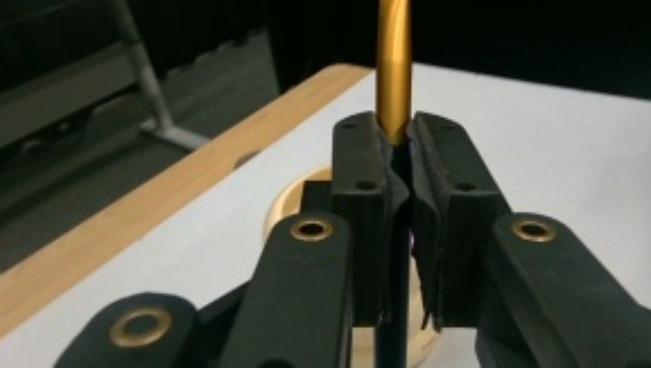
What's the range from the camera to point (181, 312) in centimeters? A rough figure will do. 6 cm
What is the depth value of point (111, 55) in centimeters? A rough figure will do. 180 cm
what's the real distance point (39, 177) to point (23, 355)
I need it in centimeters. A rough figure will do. 180 cm
